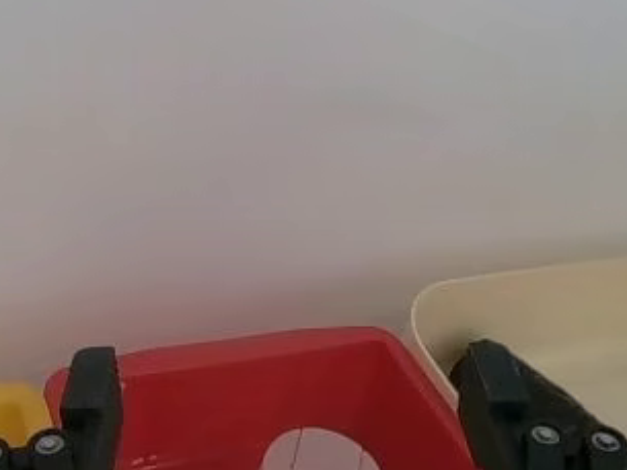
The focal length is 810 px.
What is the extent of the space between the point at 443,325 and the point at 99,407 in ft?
1.153

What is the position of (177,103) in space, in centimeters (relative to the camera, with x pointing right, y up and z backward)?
(-5.5, 5.3, -33.3)

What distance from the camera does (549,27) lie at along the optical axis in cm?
43.0

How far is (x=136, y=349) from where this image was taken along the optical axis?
0.395m

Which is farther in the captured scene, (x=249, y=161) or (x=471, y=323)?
(x=471, y=323)

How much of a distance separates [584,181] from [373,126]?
0.633 feet

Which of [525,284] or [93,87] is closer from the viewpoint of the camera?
[93,87]

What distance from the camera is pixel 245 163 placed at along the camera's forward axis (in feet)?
1.218

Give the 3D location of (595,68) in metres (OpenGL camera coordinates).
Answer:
(0.158, 0.093, -0.467)

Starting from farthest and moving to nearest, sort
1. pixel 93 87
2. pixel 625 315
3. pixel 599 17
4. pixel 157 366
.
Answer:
1. pixel 625 315
2. pixel 599 17
3. pixel 157 366
4. pixel 93 87

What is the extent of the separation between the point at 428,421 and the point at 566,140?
0.198 m

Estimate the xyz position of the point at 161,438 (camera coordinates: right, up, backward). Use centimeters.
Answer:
(-7.4, -9.9, -38.5)

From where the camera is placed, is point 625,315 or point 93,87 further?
point 625,315

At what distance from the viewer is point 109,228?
0.348m

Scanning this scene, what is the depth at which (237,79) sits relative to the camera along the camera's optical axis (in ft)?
1.127

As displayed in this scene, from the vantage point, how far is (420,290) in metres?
0.504

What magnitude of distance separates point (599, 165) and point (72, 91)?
0.351 metres

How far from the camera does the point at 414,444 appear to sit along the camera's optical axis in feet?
1.369

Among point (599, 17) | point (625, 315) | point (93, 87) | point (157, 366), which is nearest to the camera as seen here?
point (93, 87)

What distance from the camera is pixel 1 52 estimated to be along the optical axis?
0.281m

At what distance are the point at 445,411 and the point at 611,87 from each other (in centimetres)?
22.1

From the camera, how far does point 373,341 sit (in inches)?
16.99

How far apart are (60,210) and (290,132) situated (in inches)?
4.35
